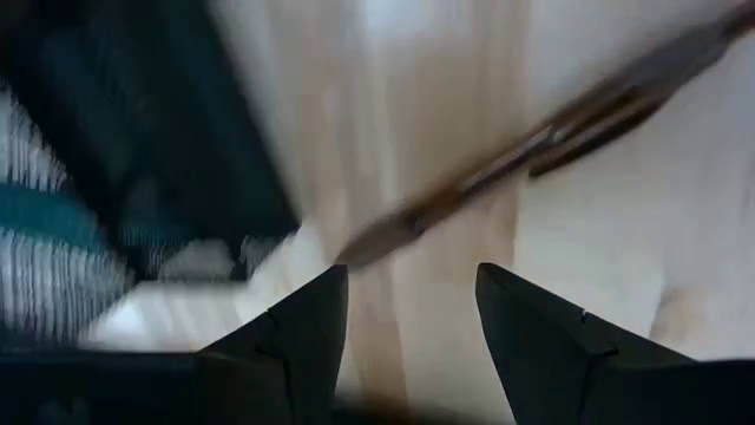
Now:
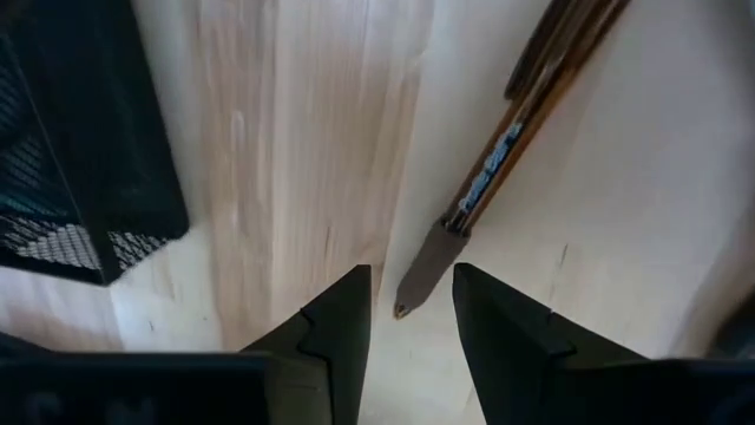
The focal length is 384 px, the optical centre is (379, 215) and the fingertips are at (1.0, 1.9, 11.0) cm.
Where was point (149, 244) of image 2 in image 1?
[265, 246]
